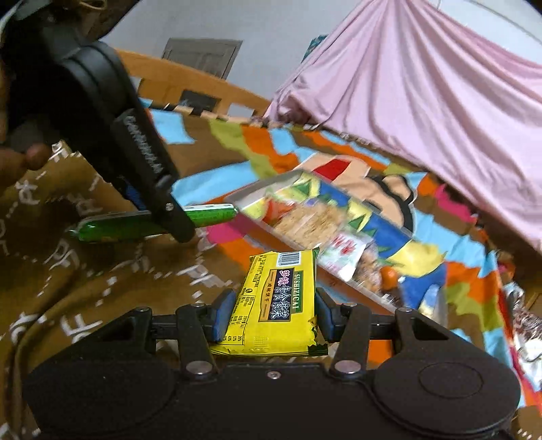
Q1. Depth of the point at (x=421, y=186) from the viewer?
A1. 55.8 centimetres.

Q2. Depth of the point at (x=186, y=61) from the viewer?
A2. 145.0 centimetres.

Q3. Depth of the point at (x=280, y=24) from the viewer?
A3. 105.4 centimetres.

Q4. Depth of the point at (x=232, y=163) from the viewer?
A4. 40.3 centimetres.

Q5. Depth of the point at (x=337, y=186) from the viewer?
A5. 51.8 centimetres.

Q6. Depth of the point at (x=409, y=290) from the viewer?
A6. 35.5 centimetres.

Q7. depth of the point at (x=192, y=266)
A7. 20.3 centimetres.

Q8. Using depth, how far is the point at (x=192, y=266) from the point at (x=186, y=61)?
A8. 187.6 centimetres.

